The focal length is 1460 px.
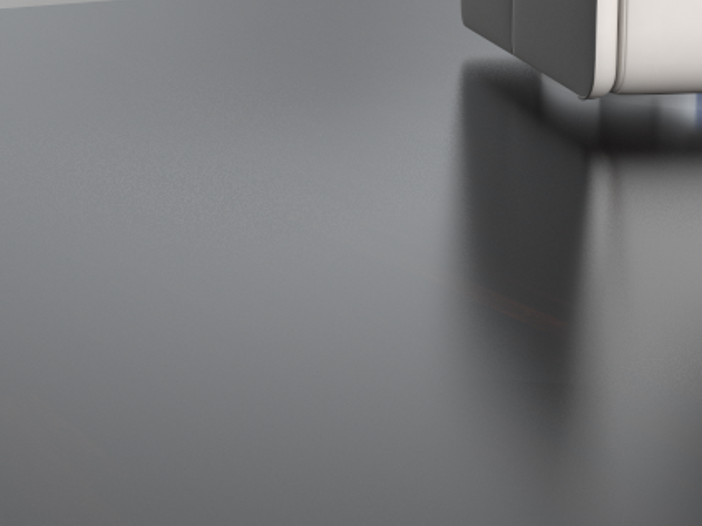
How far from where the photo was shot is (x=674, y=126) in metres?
2.41

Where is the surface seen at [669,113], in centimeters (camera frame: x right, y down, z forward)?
(55, -25, 251)

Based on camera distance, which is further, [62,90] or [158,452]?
[62,90]

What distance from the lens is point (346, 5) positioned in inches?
149

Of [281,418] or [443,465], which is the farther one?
[281,418]

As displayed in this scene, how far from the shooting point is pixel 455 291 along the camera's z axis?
163 centimetres

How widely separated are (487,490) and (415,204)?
81 centimetres

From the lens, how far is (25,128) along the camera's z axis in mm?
2375

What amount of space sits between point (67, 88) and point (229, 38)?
633 mm

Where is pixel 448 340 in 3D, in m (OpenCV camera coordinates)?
(0.10, 0.07, 1.49)

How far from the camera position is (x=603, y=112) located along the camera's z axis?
2524mm

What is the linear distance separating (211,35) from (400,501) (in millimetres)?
2257

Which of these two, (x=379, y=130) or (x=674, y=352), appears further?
(x=379, y=130)

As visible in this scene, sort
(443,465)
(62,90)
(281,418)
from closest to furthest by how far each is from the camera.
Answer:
(443,465)
(281,418)
(62,90)

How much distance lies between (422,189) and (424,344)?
0.58 meters

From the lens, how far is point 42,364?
56.3 inches

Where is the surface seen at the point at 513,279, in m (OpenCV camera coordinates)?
(0.18, 0.02, 1.67)

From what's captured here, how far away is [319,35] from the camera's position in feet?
10.8

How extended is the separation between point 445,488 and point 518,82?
1.69m

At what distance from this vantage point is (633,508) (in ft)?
3.79

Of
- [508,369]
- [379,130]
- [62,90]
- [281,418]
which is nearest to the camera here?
[281,418]

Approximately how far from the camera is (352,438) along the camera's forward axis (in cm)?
127

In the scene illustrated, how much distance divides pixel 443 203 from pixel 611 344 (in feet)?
1.73
